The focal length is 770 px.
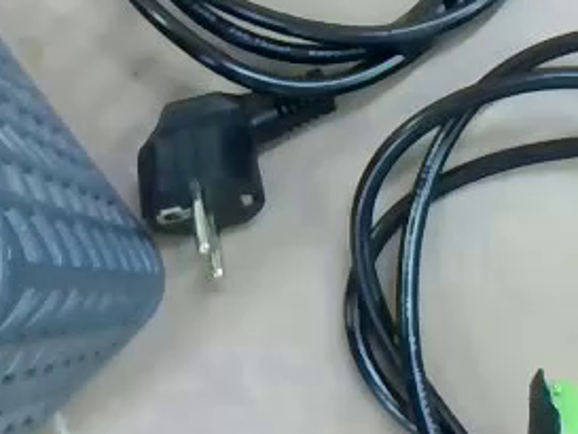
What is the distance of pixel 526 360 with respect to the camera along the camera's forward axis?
23.1 centimetres

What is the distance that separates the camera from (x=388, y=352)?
0.756 ft

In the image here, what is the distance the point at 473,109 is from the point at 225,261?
0.093 m

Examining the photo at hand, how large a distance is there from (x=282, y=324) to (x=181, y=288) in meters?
0.036

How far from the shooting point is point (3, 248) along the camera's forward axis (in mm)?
125

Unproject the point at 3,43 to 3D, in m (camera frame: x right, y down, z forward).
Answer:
(-0.106, -0.064, 0.266)

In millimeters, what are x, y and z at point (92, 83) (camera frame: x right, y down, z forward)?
(-69, -47, 261)

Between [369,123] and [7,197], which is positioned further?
[369,123]

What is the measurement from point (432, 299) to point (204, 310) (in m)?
0.074

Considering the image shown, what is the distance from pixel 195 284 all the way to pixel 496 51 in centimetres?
12.4

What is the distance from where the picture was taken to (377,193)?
0.755ft

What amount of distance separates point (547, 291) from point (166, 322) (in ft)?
0.406

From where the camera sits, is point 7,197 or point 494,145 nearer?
point 7,197

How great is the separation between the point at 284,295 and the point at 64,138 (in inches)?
3.46

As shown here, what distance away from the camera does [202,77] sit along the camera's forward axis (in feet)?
0.835

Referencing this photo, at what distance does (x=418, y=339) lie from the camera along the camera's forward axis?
0.726 ft

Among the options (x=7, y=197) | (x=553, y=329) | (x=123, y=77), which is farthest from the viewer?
(x=123, y=77)

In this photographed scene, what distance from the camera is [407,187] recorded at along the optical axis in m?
0.241

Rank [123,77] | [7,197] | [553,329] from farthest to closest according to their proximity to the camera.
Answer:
[123,77] → [553,329] → [7,197]

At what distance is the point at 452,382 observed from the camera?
0.768 feet

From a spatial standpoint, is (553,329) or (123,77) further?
(123,77)

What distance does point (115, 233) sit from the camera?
8.62 inches

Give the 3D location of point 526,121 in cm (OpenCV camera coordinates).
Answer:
(7.6, -3.1, 23.8)
